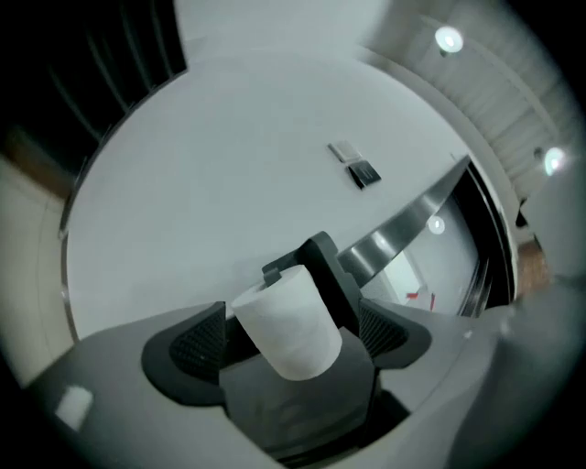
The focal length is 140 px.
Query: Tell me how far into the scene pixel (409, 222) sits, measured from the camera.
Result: 30.5 centimetres
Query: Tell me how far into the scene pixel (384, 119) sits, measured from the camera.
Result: 52.5 centimetres
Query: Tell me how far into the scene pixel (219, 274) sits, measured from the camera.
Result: 26.7 centimetres
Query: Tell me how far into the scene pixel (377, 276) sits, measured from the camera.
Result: 48.8 centimetres
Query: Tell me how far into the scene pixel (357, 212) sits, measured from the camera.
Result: 34.2 centimetres
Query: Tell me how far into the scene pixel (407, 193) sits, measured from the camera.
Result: 38.7 centimetres
